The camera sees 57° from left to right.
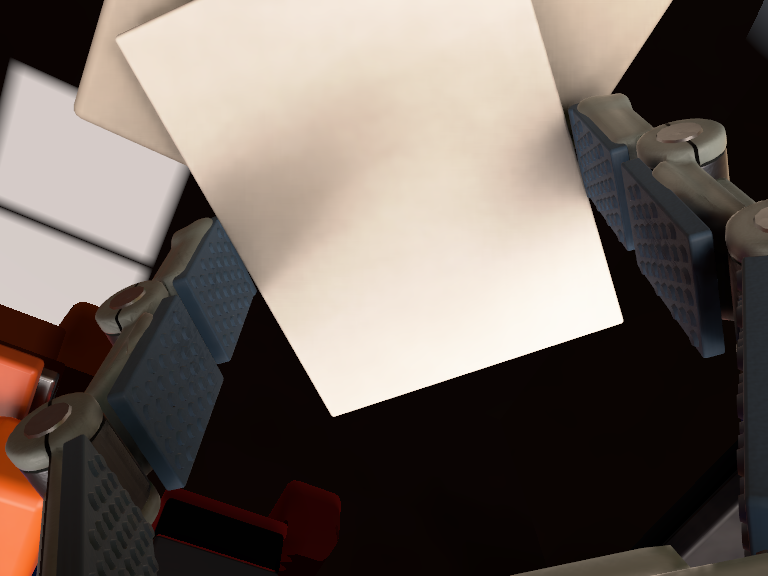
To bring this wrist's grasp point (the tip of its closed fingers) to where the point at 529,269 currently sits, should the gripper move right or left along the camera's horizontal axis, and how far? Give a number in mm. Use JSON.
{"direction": "right", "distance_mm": 34}

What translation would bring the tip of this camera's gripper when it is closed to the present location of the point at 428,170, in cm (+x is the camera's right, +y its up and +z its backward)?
(0.7, 1.6, -0.6)

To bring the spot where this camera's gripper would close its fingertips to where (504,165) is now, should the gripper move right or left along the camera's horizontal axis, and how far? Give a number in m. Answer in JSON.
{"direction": "right", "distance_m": 0.025}

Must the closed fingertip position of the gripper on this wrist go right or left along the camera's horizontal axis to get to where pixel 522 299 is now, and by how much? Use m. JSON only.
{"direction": "right", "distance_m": 0.034}

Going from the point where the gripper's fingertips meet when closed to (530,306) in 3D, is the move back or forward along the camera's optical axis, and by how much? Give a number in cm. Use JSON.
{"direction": "forward", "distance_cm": 2.6}

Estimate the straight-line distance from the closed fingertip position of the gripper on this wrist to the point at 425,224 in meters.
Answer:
0.015

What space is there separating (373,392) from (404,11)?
107 mm

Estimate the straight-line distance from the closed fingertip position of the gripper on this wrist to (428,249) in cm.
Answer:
1.9

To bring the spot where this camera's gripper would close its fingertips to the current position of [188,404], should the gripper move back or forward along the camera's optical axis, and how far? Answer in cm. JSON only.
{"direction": "back", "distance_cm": 2.7}

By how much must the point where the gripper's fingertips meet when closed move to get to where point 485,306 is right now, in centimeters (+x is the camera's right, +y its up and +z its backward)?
(2.4, -1.9, -2.6)

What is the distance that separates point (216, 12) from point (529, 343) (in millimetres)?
119

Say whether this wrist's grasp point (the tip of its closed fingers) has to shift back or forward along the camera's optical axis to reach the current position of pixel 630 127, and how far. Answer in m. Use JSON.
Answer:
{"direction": "back", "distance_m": 0.023}

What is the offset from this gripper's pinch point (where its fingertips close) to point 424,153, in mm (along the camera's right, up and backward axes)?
(5, 19, -4)

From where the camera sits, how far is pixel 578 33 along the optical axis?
16.9 cm

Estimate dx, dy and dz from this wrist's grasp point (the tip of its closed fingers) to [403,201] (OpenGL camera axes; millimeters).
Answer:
(0, 8, -10)

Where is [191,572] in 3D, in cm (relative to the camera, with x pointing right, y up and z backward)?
(-11.2, -16.6, -41.3)

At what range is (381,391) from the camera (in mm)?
210

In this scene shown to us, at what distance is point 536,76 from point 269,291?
0.088m

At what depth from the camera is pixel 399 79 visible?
165mm

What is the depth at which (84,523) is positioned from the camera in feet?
0.316
